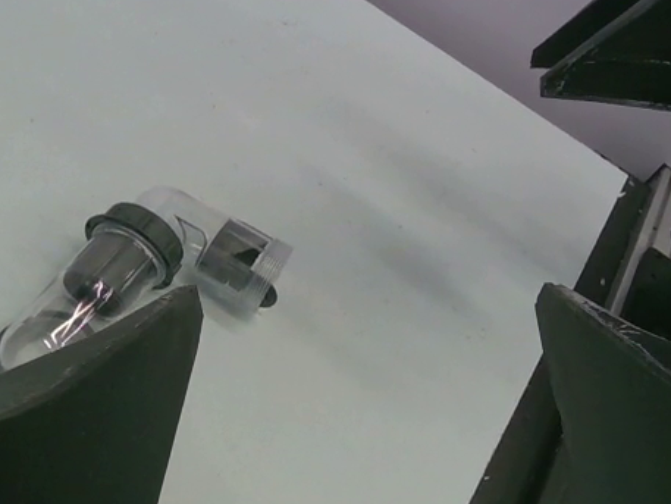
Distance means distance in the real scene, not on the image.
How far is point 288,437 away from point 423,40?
0.598 meters

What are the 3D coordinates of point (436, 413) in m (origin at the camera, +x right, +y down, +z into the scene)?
(0.075, 0.119, 0.428)

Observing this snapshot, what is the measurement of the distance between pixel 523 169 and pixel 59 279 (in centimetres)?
49.8

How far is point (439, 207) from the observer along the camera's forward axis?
574mm

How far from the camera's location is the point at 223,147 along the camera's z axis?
536 mm

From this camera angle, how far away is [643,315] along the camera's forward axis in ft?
1.762

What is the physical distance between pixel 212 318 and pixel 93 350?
32.3 cm

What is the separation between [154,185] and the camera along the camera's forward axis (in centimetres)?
48.4

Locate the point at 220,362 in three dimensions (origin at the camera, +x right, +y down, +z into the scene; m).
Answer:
(-0.078, 0.075, 0.402)

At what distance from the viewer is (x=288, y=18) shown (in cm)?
71.2

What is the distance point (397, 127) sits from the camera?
2.093 ft

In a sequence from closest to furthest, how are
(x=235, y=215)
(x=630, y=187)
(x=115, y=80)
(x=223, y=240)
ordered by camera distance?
(x=223, y=240) → (x=235, y=215) → (x=115, y=80) → (x=630, y=187)

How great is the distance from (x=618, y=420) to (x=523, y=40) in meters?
0.777

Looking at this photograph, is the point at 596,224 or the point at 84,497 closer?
the point at 84,497

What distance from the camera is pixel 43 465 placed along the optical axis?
83 millimetres

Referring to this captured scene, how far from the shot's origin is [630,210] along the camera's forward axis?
68.0 centimetres

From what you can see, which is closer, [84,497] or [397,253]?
[84,497]

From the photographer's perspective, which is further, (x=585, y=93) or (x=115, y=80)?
(x=115, y=80)

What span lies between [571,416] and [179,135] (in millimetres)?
473

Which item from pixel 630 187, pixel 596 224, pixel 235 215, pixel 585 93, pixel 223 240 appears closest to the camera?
pixel 585 93

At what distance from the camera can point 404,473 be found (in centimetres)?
39.0

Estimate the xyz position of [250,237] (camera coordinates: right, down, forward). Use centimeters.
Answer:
(-6.1, -1.1, 41.5)

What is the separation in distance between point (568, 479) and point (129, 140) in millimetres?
450
